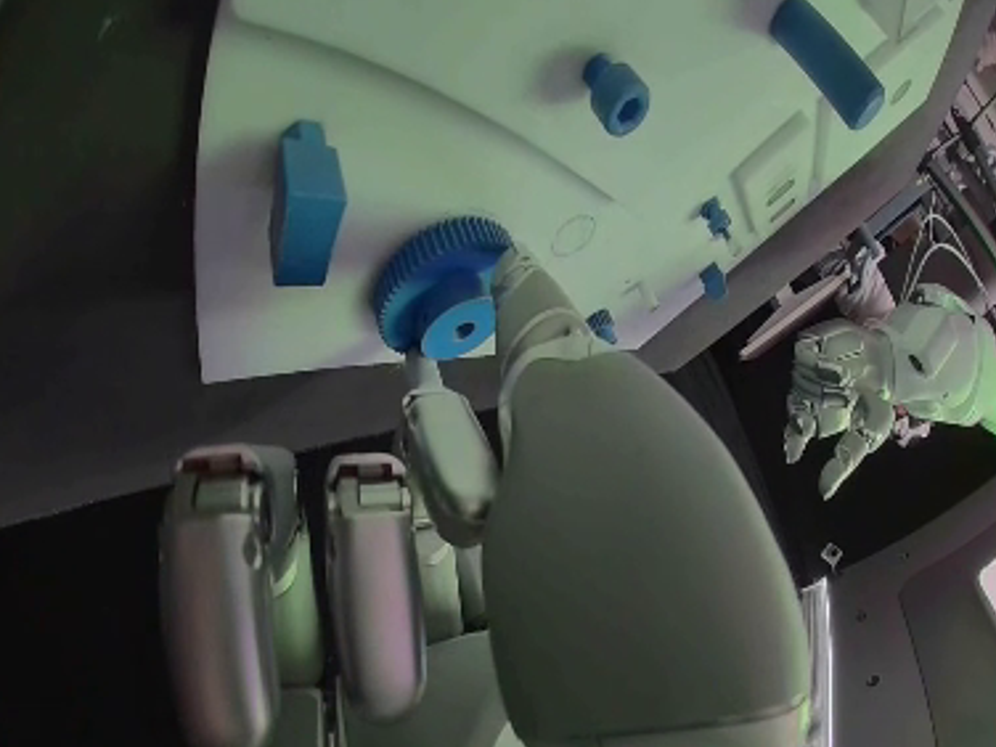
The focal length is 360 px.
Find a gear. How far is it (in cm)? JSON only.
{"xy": [441, 292], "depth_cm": 11.9}
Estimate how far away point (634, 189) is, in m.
0.127
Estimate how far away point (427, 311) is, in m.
0.120
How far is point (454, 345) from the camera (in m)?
0.138
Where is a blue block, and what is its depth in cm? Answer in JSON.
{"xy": [303, 199], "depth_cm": 5.6}
